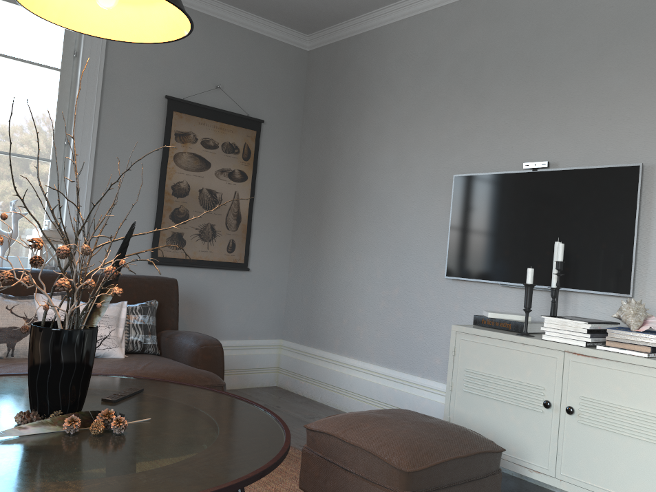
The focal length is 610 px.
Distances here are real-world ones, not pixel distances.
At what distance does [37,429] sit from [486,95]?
9.42ft

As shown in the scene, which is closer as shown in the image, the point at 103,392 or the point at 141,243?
the point at 103,392

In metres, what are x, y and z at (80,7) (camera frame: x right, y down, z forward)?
(-0.78, -0.75, 1.90)

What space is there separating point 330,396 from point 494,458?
2.16 metres

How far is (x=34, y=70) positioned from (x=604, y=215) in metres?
3.26

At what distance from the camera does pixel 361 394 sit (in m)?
4.01

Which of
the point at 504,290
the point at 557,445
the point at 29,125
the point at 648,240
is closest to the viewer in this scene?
the point at 557,445

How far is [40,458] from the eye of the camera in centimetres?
142

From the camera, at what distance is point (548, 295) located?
311cm

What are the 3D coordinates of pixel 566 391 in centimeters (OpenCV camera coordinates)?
(95, 58, 246)

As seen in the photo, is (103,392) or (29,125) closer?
(103,392)

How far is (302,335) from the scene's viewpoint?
4.61m

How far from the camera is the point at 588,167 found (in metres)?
2.96

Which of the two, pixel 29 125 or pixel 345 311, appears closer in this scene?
pixel 29 125

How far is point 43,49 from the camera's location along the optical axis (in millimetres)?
3627

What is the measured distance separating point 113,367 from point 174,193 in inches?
64.8

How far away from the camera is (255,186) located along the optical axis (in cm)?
459

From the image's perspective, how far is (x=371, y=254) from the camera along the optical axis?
13.5 feet

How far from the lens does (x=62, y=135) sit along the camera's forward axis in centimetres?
372

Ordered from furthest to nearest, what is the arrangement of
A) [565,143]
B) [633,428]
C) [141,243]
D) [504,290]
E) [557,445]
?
[141,243]
[504,290]
[565,143]
[557,445]
[633,428]

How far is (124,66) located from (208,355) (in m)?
2.03

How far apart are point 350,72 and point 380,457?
314 cm

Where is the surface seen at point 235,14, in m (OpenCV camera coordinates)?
(-0.66, -1.66, 4.37)
